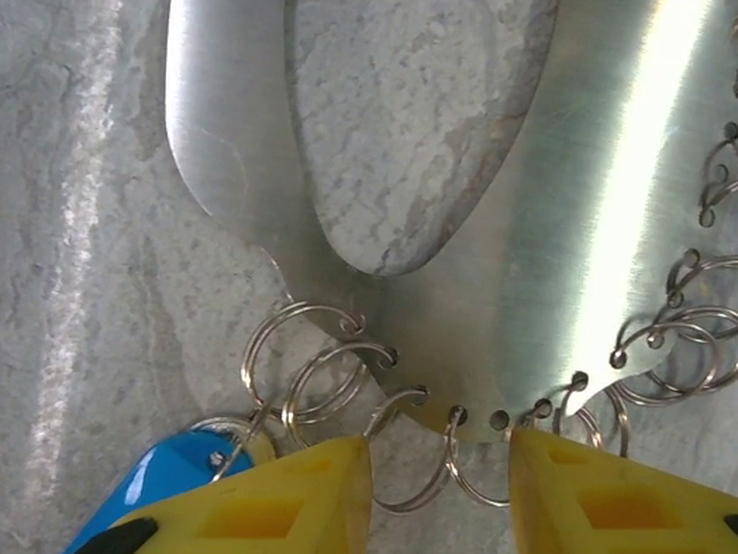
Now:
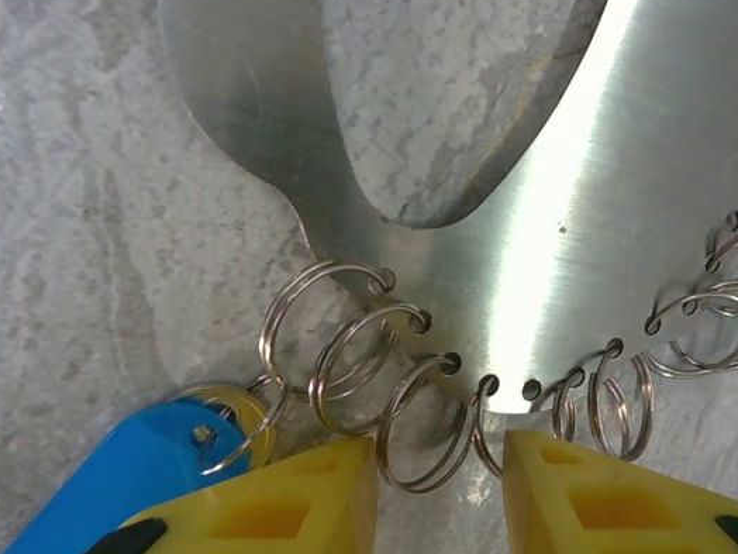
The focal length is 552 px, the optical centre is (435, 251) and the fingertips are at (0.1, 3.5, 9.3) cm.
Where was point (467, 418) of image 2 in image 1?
[442, 446]
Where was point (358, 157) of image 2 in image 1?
[343, 213]
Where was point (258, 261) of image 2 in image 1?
[265, 303]
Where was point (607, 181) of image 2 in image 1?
[556, 227]
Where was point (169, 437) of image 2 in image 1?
[189, 460]
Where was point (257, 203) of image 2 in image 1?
[261, 255]
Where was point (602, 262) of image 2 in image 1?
[559, 301]
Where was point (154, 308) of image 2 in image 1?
[182, 343]
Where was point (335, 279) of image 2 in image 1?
[309, 318]
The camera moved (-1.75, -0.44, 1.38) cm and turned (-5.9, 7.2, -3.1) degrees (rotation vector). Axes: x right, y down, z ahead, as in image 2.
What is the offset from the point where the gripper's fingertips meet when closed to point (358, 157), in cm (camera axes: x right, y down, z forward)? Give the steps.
Same point in image 1: (343, 213)
Lens distortion: small
Without the rotation = (343, 213) rotated by (5.9, -7.2, 3.1) degrees = (272, 146)
Parallax in x = 272 − 358 = -86 px
Pixels from centre = 272 − 435 = -163 px
Depth = (focal length × move right − pixels from centre × move ahead) ÷ parallax = (552 × (-1.75) − (-163) × 1.38) ÷ (-86) = (-966 − (-224.94)) ÷ (-86) = -741.06 ÷ (-86) = 8.6 cm
Right of the camera = (x − centre x) × depth ÷ focal length = (358 − 435) × 8.6 ÷ 552 = -1.2 cm
Down from the camera = (y − centre y) × depth ÷ focal length = (157 − 251) × 8.6 ÷ 552 = -1.5 cm
Offset = (right, down, depth) − fingertips = (-1.2, -1.5, 8.6) − (0.1, 3.5, 9.3) = (-1.3, -5.0, -0.7) cm
Is that point where the fingertips would close? no
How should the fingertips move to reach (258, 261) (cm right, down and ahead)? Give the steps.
Same point in image 1: (265, 303)
Lens distortion: small
Without the rotation = (265, 303) rotated by (5.9, -7.2, 3.1) degrees = (185, 235)
Parallax in x = 185 − 258 = -73 px
Pixels from centre = 185 − 435 = -250 px
Depth = (focal length × move right − pixels from centre × move ahead) ÷ parallax = (552 × (-1.75) − (-250) × 1.38) ÷ (-73) = (-966 − (-345)) ÷ (-73) = -621 ÷ (-73) = 8.5 cm
Right of the camera = (x − centre x) × depth ÷ focal length = (258 − 435) × 8.5 ÷ 552 = -2.7 cm
Down from the camera = (y − centre y) × depth ÷ focal length = (261 − 251) × 8.5 ÷ 552 = 0.2 cm
Offset = (right, down, depth) − fingertips = (-2.7, 0.2, 8.5) − (0.1, 3.5, 9.3) = (-2.8, -3.3, -0.8) cm
Is that point where the fingertips would close? no
